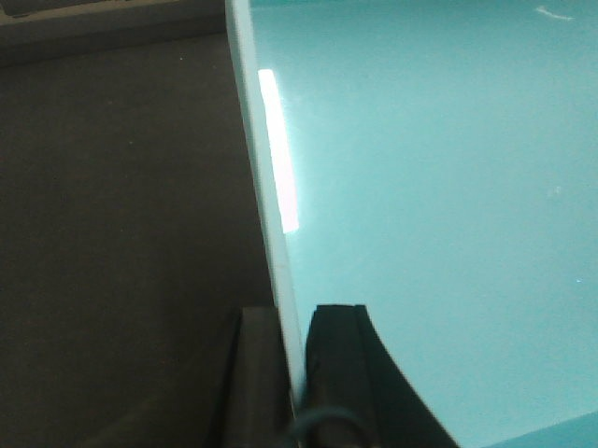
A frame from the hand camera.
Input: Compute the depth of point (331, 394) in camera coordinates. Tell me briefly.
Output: The depth of point (331, 394) is 0.078 m.
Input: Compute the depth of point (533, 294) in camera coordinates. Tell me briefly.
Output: The depth of point (533, 294) is 0.226 m.
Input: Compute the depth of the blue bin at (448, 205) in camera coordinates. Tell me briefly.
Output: The depth of the blue bin at (448, 205) is 0.224 m.
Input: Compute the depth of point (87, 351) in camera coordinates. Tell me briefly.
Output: The depth of point (87, 351) is 0.478 m.
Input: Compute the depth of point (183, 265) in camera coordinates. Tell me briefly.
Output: The depth of point (183, 265) is 0.546 m.
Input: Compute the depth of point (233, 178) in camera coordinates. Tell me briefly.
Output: The depth of point (233, 178) is 0.630 m.
